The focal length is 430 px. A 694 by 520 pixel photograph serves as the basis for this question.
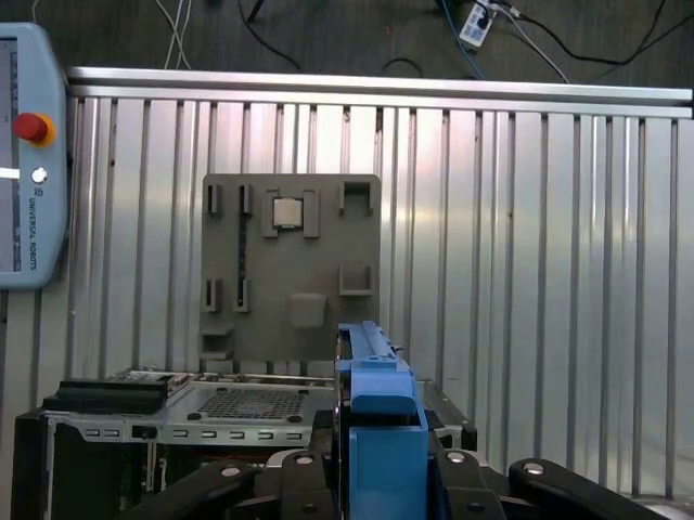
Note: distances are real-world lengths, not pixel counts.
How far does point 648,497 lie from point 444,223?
1.334 feet

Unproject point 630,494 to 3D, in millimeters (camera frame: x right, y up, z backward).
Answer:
(342, -275, -509)

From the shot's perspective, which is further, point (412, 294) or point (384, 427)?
point (412, 294)

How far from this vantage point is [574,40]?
4.543 ft

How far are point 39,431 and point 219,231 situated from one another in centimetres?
25.9

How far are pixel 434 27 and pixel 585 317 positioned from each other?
119.1 centimetres

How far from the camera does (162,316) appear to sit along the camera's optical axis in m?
0.509

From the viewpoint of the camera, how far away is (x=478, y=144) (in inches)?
20.59

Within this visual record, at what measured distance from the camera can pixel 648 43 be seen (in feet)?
4.555

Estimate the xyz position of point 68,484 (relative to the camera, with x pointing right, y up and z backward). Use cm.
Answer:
(-23.6, -18.9, -36.5)

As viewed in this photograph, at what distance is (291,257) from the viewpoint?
503 mm

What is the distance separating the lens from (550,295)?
1.685 ft

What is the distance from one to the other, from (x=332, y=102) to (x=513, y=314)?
0.335 m

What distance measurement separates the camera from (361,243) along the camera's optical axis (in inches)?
19.88

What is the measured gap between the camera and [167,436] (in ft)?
1.087

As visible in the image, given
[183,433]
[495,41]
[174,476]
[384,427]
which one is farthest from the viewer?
[495,41]

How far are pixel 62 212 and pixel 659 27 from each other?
1774 millimetres

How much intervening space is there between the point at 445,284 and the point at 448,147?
16.6cm

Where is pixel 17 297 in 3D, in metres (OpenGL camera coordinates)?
(-0.390, -0.039, -0.508)

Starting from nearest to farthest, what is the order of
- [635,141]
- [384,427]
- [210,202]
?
[384,427], [210,202], [635,141]

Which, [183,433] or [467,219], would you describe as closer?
[183,433]

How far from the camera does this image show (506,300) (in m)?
0.513

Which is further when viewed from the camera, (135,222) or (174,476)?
(135,222)
